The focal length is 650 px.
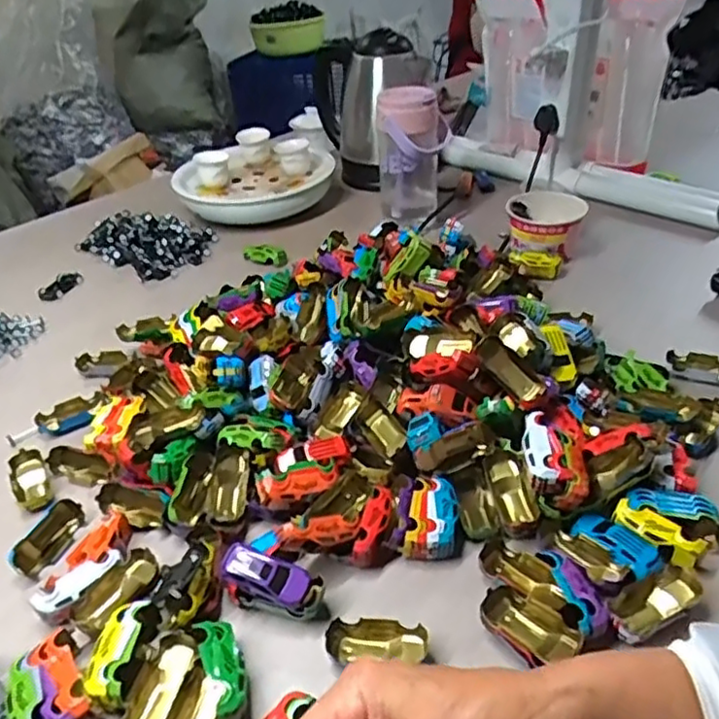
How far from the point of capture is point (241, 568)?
432 mm

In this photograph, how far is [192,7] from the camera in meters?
2.120

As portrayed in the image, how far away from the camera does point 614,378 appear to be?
588 mm

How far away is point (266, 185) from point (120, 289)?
28.1 cm

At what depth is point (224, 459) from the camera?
54.0 centimetres

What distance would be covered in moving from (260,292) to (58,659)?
1.355 feet

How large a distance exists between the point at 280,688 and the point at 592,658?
201 mm

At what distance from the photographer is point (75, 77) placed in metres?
2.146

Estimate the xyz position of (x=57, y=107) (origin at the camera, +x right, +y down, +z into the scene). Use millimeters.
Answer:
(-974, -814, 2087)

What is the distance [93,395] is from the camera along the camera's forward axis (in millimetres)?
643

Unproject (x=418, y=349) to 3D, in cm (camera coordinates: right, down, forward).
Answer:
(5.3, -0.9, 58.5)

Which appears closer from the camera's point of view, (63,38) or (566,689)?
(566,689)

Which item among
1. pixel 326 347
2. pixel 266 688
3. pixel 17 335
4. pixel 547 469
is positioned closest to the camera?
pixel 266 688

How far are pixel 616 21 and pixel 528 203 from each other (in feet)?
0.828

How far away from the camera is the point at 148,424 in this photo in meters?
0.572

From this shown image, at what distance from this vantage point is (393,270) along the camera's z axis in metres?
0.692

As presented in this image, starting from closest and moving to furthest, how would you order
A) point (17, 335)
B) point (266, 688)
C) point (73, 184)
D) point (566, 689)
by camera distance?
point (566, 689) → point (266, 688) → point (17, 335) → point (73, 184)

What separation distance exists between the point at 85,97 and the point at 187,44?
0.424 meters

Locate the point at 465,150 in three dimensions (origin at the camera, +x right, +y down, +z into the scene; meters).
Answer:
(0.169, -0.332, 1.026)

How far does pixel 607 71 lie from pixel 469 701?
83.7 cm

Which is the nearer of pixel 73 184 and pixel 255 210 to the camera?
pixel 255 210

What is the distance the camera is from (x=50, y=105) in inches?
82.01

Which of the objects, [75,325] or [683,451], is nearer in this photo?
[683,451]
